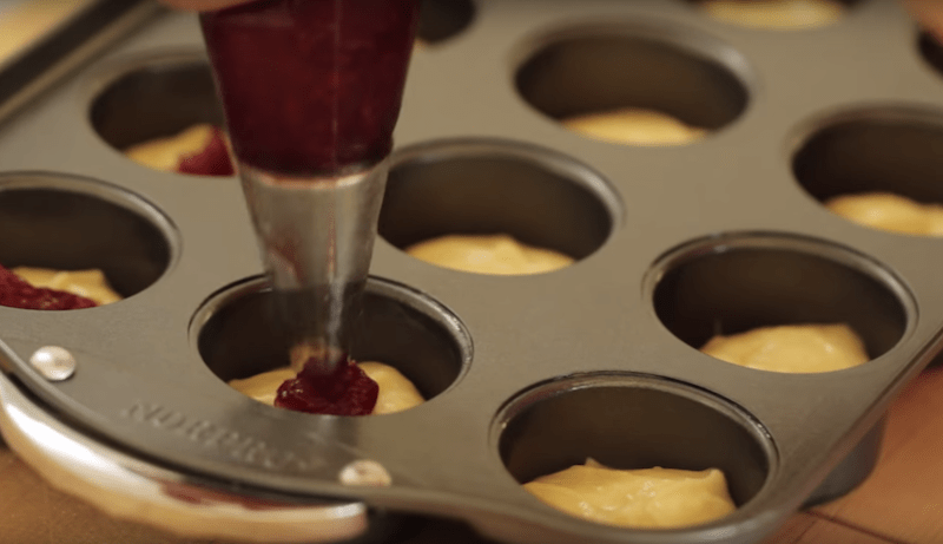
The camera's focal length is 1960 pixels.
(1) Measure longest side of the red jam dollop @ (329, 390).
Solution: 0.8 in
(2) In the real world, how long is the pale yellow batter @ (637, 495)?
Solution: 1.6 in
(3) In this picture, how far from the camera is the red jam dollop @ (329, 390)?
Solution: 15.2 in
